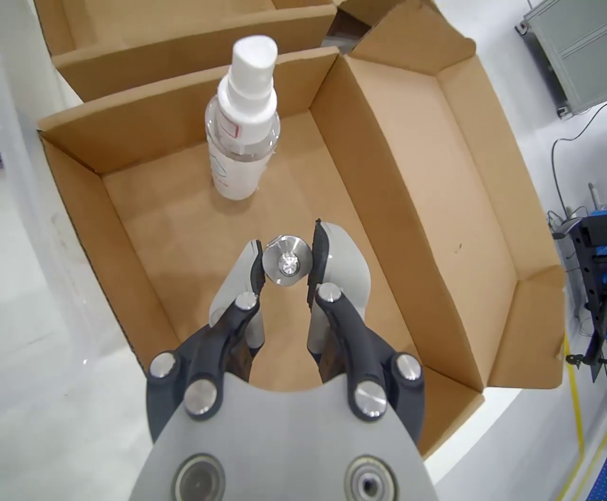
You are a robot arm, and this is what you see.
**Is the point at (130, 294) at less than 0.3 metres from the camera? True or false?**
True.

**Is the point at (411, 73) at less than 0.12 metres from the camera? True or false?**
False.

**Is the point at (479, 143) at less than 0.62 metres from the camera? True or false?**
True.

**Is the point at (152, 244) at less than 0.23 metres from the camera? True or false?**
True.

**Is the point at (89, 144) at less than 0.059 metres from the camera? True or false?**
False.

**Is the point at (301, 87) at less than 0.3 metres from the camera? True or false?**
True.

